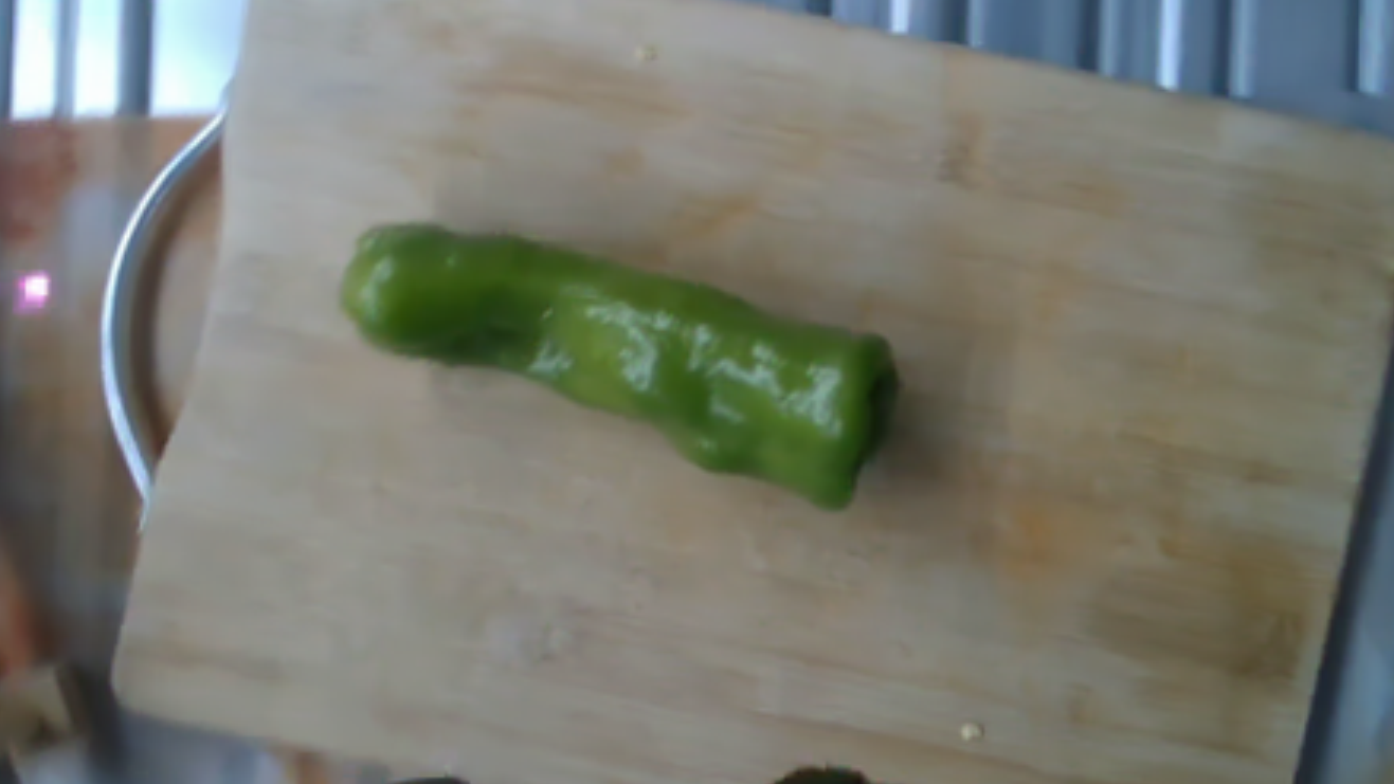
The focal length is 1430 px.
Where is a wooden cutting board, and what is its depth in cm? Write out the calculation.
Position in the image: (452, 588)
Edge pixels: (211, 312), (1341, 552)
Apparent span = √((1341 - 211)² + (552 - 312)²) = 1155 px
Actual span ≈ 32.8 cm
Distance = focal length × actual span / apparent span = 1430 × 32.8 / 1155 = 40.6 cm
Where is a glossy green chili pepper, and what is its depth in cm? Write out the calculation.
Position in the image: (763, 392)
Edge pixels: (353, 260), (884, 433)
Apparent span = √((884 - 353)² + (433 - 260)²) = 558 px
Actual span ≈ 14.3 cm
Distance = focal length × actual span / apparent span = 1430 × 14.3 / 558 = 36.6 cm
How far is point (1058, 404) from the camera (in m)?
0.407
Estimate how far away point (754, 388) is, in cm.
36.2
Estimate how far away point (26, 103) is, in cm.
42.1
